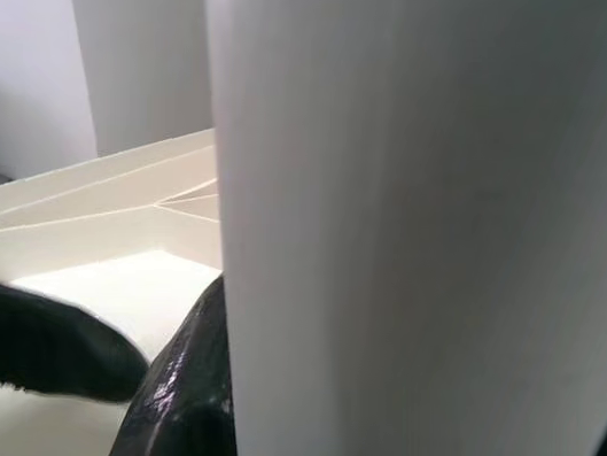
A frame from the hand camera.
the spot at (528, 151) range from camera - 4cm
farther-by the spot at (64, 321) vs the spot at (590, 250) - 10cm
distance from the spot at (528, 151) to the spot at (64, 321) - 14cm
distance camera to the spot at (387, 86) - 4cm
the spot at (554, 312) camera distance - 5cm
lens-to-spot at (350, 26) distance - 4cm
